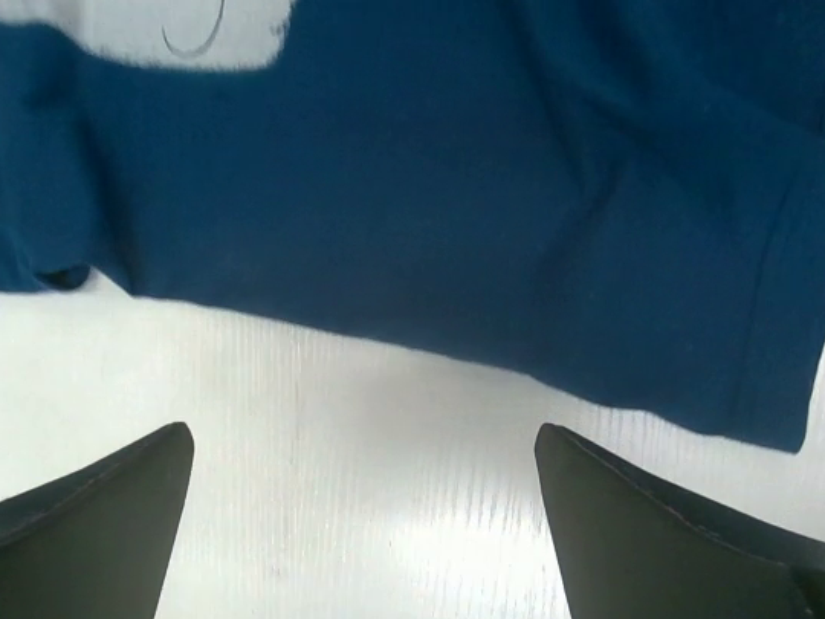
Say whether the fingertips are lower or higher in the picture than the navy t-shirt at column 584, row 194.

The fingertips are lower in the picture.

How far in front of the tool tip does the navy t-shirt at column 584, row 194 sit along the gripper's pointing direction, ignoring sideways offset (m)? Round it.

Roughly 0.14 m ahead of the tips.

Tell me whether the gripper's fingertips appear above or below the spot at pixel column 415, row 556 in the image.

The gripper's fingertips appear above the spot at pixel column 415, row 556 in the image.

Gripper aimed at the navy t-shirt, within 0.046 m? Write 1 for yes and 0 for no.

0

